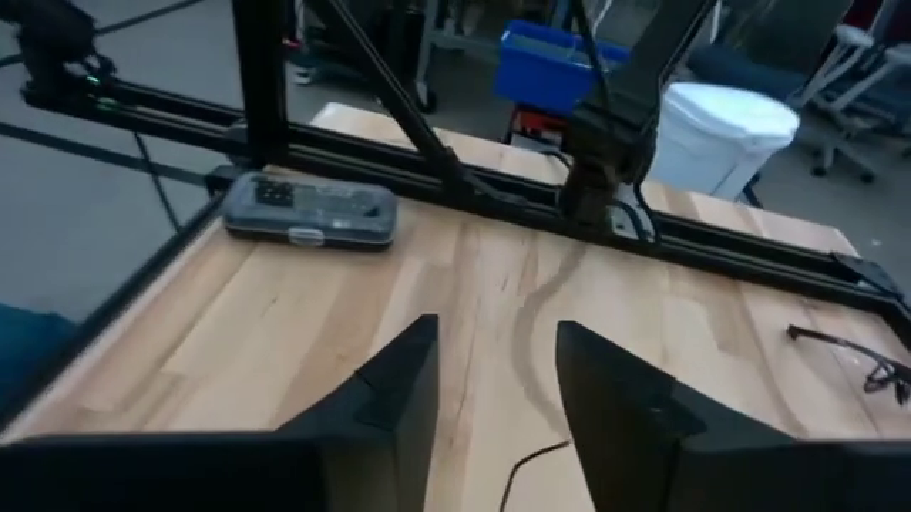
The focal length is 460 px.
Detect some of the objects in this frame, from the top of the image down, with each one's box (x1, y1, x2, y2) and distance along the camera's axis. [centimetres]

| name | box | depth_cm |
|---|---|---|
| white trash bin | [648, 82, 800, 201] | 142.5 |
| black plastic case | [222, 172, 397, 250] | 42.0 |

